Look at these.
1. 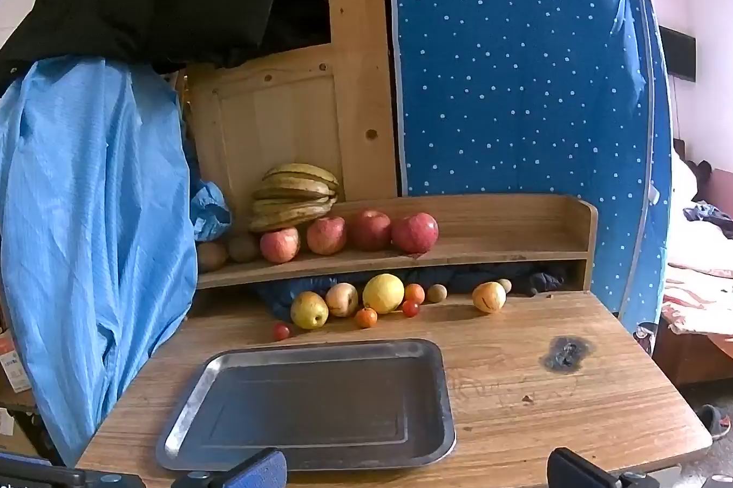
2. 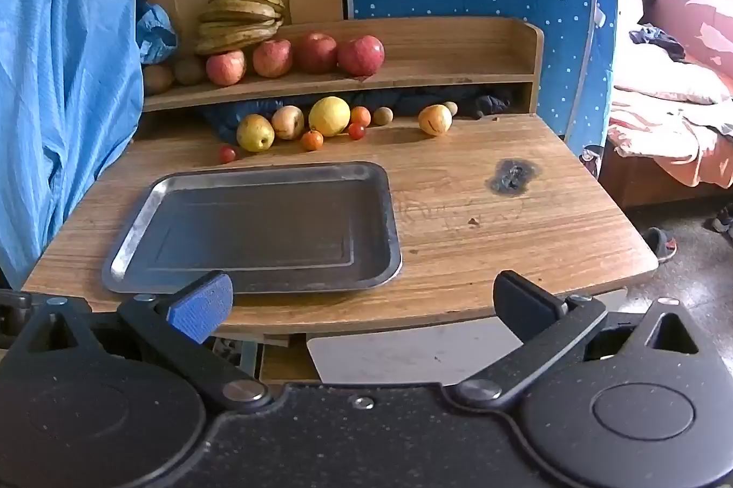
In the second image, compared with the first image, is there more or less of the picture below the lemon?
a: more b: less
a
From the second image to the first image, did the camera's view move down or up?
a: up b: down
a
